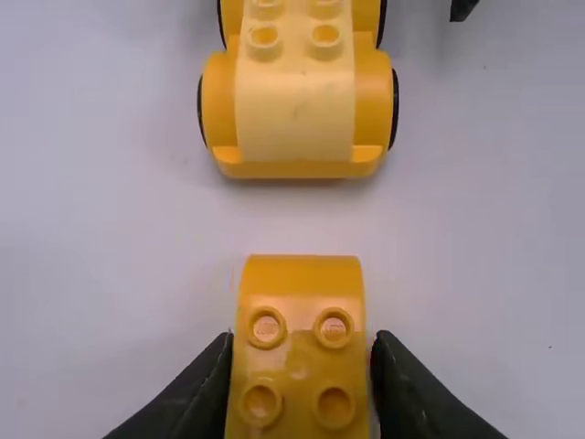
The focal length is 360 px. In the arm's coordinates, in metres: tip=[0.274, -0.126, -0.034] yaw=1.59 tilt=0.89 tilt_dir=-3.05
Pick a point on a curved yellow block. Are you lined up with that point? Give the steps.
Curved yellow block: pixel (302, 283)
Going straight down, the gripper lands at: (302, 352)
Error right in the picture ≈ 0.001 m
Error up in the picture ≈ 0.015 m
Picture right, in the arm's axes = (cos(yaw), sin(yaw)) = (cos(1.59), sin(1.59)) = (-0.019, 1.000)
Picture up, in the arm's axes = (-sin(yaw), cos(yaw)) = (-1.000, -0.019)
Move = error right × picture right + error up × picture up = 0.001 × (-0.019, 1.000) + 0.015 × (-1.000, -0.019) = (-0.015, 0.001) m
New position = tip + move = (0.274, -0.126) + (-0.015, 0.001) = (0.259, -0.125) m
Length of the move = √((-0.015)² + 0.001²) = 0.015 m
Lined up (within 0.02 m)? 0.015 < 0.02, so yes
